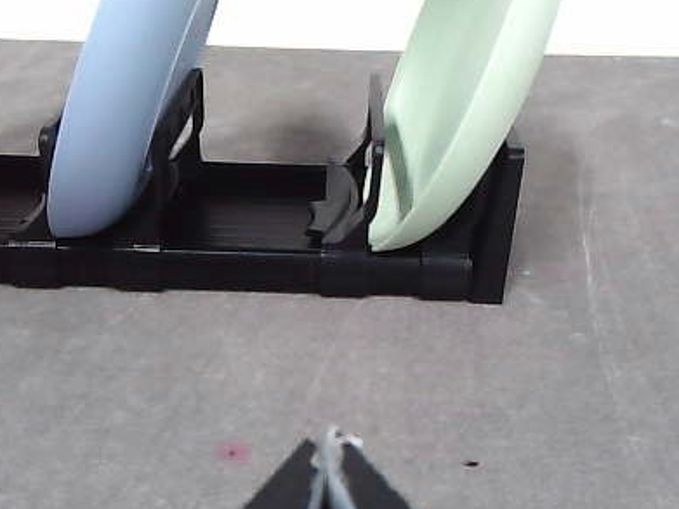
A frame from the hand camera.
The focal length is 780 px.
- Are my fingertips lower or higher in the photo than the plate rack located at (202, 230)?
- lower
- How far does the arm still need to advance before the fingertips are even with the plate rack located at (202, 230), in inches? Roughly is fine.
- roughly 12 inches
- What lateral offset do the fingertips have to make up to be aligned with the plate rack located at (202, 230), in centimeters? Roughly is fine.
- 7 centimeters to the left
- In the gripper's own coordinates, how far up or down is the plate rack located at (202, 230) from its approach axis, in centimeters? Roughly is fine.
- 5 centimeters down
